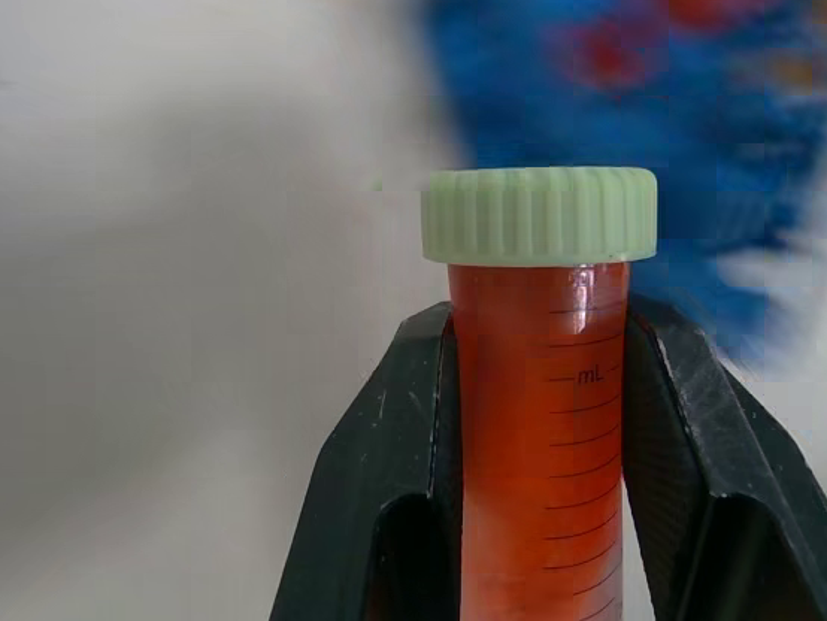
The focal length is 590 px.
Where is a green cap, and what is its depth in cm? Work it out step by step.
Position in the image: (493, 217)
Edge pixels: (421, 217), (656, 217)
Apparent size = 656 - 421 = 235 px
Actual size: about 3.4 cm
Depth = focal length * actual size / apparent size = 590 * 3.4 / 235 = 8.5 cm
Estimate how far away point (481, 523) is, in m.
0.09
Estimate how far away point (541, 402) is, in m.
0.08
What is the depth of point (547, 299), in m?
0.08
